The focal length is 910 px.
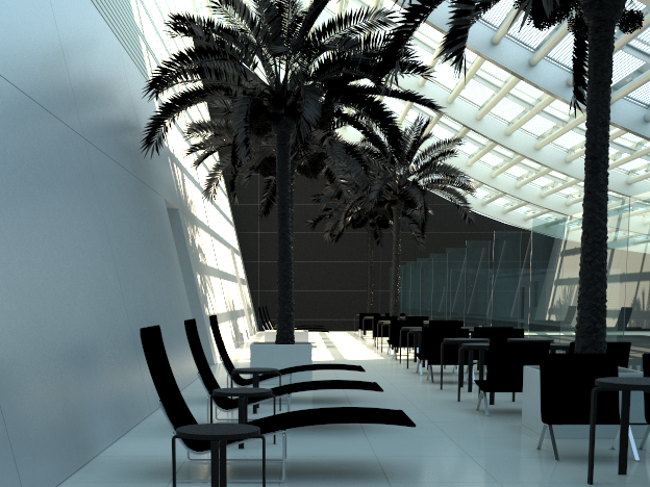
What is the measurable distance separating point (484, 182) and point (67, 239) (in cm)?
2627

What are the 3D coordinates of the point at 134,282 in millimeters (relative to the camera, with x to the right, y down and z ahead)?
(-2452, 498, 11760)

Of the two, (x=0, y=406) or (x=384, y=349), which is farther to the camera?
(x=384, y=349)

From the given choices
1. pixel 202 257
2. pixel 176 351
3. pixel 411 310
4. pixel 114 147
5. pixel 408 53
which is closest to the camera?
pixel 114 147

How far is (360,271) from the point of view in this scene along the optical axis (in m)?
39.9

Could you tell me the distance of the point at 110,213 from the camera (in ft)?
37.1

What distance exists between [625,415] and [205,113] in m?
31.7

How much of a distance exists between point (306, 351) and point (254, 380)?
386 cm

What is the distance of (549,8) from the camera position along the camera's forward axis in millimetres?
8050

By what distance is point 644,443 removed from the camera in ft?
26.8

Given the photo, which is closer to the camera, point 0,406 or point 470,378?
point 0,406

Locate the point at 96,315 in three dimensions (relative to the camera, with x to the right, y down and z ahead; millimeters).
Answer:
(-2293, 714, 9071)

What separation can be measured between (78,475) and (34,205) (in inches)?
94.5

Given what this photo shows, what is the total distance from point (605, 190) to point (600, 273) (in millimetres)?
825

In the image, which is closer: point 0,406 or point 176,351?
point 0,406

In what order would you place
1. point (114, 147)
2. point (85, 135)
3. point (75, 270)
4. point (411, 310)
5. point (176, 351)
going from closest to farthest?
1. point (75, 270)
2. point (85, 135)
3. point (114, 147)
4. point (176, 351)
5. point (411, 310)

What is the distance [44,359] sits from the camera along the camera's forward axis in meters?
6.90

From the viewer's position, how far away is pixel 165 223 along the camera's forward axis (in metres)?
16.3

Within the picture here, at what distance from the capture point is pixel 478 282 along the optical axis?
20344 millimetres

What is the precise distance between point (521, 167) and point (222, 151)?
14292 mm

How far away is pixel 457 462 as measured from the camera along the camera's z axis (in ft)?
24.5

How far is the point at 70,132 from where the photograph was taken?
10114 mm

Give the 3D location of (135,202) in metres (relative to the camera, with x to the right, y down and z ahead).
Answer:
(-2.76, -0.59, 13.53)
